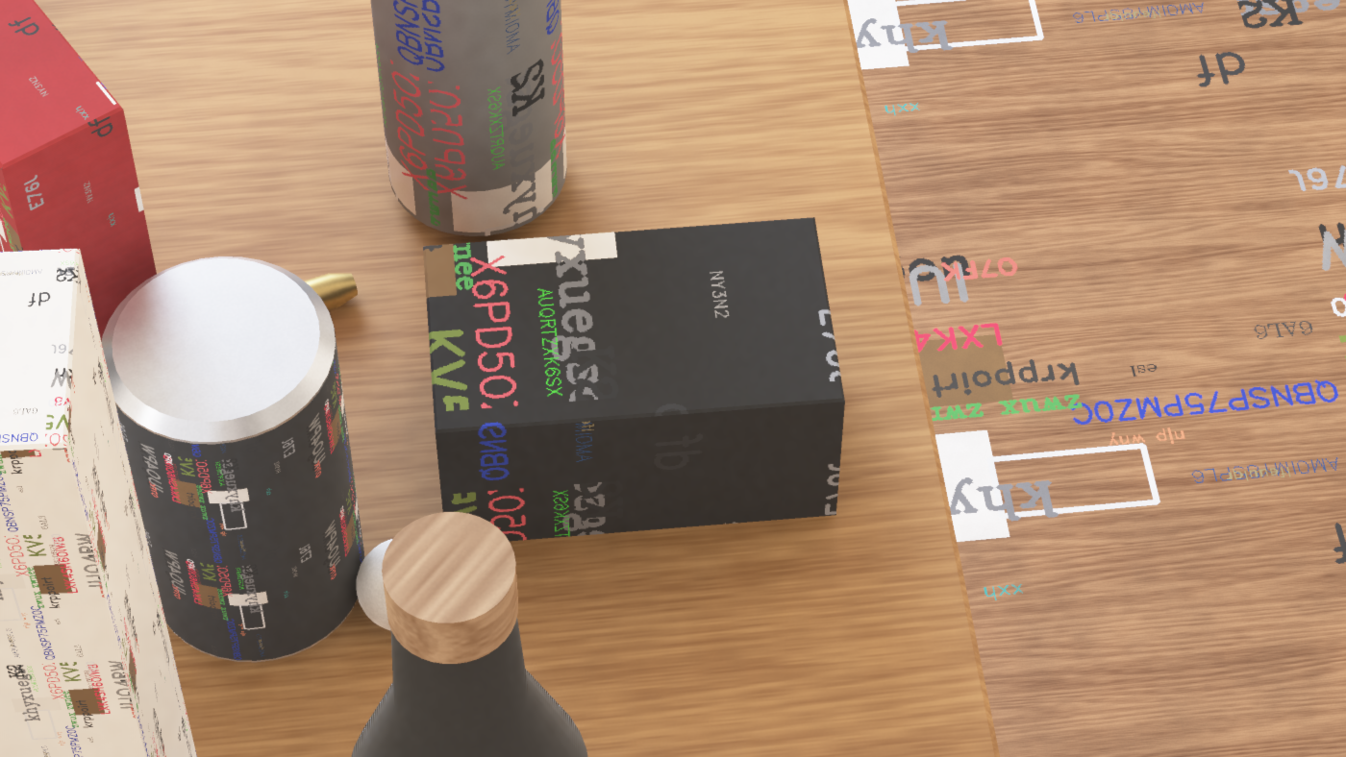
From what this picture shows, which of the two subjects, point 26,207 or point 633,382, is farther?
point 633,382

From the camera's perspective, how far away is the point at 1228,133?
209.7 cm

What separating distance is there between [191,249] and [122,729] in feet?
1.156

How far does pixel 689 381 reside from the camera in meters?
0.951

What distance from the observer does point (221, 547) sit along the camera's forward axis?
90.9 cm

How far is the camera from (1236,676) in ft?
6.045

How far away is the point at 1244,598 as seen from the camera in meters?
1.876

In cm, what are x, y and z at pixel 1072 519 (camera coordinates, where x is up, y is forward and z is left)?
(-8.5, 190.9, -24.2)

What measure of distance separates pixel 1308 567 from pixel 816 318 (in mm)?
991

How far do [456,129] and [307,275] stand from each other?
0.263 feet

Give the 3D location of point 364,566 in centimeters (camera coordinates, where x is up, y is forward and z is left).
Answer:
(-5.7, 95.6, 9.3)

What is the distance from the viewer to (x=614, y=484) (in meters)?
0.970

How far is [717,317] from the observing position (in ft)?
3.169

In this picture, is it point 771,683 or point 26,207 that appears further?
point 771,683

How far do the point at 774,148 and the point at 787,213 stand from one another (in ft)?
0.097

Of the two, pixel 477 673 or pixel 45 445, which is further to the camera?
pixel 477 673

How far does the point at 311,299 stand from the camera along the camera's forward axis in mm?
893
